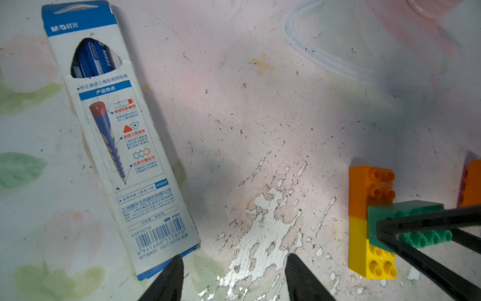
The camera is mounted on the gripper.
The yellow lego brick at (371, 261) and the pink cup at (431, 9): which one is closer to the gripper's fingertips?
The yellow lego brick
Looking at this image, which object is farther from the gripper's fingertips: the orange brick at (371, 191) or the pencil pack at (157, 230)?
The orange brick
